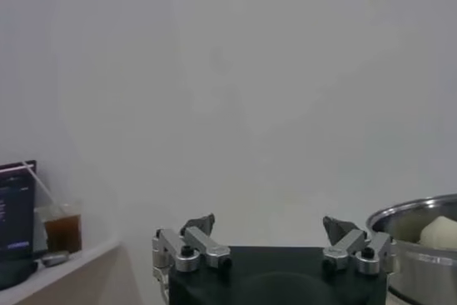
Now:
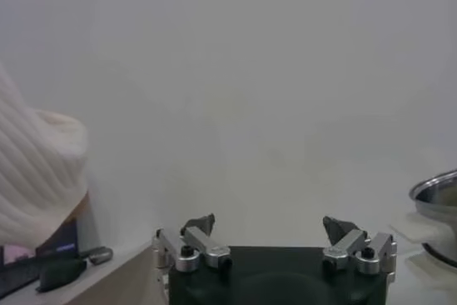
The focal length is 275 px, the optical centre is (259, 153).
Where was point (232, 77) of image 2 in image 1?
[213, 88]
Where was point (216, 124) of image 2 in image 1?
[191, 132]
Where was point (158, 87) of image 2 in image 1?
[137, 89]
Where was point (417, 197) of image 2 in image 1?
[373, 227]
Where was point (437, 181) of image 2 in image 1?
[393, 211]
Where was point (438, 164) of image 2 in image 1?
[400, 192]
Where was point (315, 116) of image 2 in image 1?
[289, 134]
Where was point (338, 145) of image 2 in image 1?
[309, 165]
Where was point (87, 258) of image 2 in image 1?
[39, 259]
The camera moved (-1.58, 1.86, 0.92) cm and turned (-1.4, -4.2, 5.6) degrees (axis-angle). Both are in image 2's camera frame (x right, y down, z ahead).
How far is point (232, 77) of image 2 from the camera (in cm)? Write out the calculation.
Match in image 1: (213, 88)
Lens distortion: small
With the camera's turn undone = (213, 88) rotated by (1.4, 4.2, -5.6) degrees = (227, 85)
Disparity in y = 85 − 77 = 8 px, too small to triangulate
Depth ≈ 72.2 cm
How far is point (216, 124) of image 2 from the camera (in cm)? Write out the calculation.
Match in image 1: (191, 132)
Lens distortion: small
With the camera's turn undone = (191, 132) rotated by (1.4, 4.2, -5.6) degrees = (210, 131)
Disparity in y = 131 − 124 = 7 px, too small to triangulate
Depth ≈ 73.5 cm
